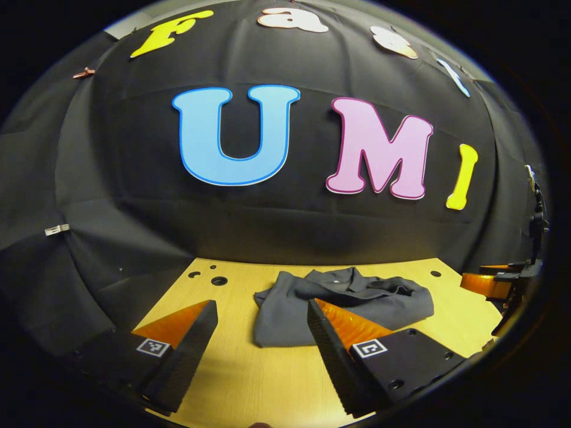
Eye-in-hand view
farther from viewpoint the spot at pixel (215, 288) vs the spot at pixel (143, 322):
spot at pixel (215, 288)
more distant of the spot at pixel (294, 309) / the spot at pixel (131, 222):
spot at pixel (131, 222)
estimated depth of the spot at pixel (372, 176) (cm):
48.2
